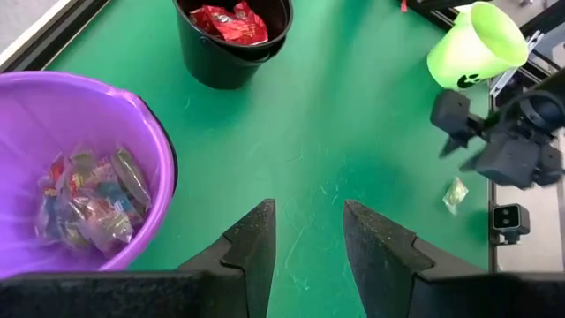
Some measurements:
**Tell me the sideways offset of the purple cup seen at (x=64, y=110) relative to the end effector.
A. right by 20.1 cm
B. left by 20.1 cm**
B

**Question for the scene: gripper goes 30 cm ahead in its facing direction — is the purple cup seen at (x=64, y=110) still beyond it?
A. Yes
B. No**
B

